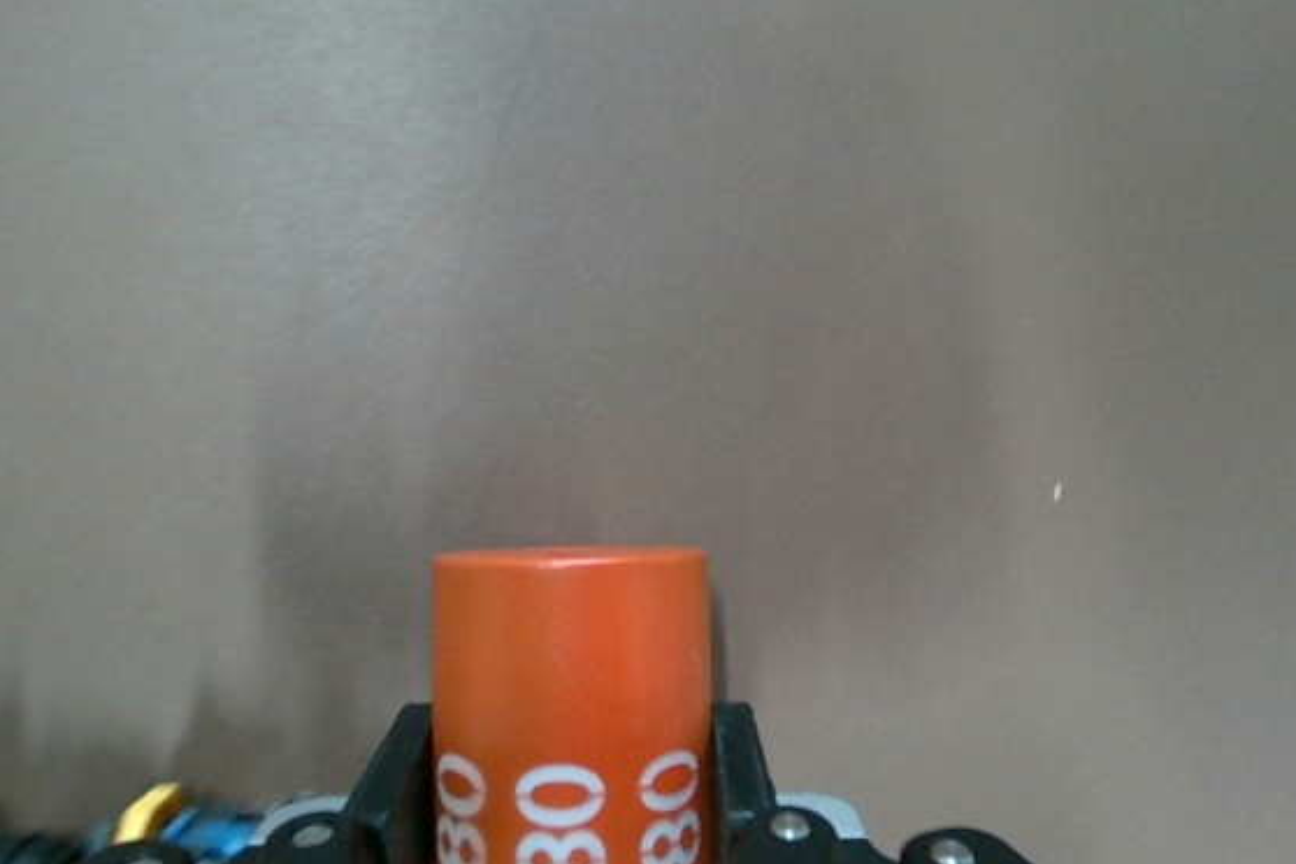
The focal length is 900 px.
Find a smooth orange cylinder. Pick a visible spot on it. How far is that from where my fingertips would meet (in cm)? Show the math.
Where the fingertips would meet: at (578, 752), depth ≈ 16.4 cm
Smooth orange cylinder: at (572, 651), depth ≈ 12.6 cm
Ahead = object depth − fingertip depth = 12.6 − 16.4 = -3.8 cm
Right of the fingertips ≈ 0.2 cm
Down from the fingertips ≈ -2.9 cm
Straight-line distance = √(ahead² + right² + down²) = √((-3.8)² + 0.2² + (-2.9)²) = 4.8 cm
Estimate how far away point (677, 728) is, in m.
0.132
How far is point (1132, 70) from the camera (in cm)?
19.4
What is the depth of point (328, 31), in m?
0.180
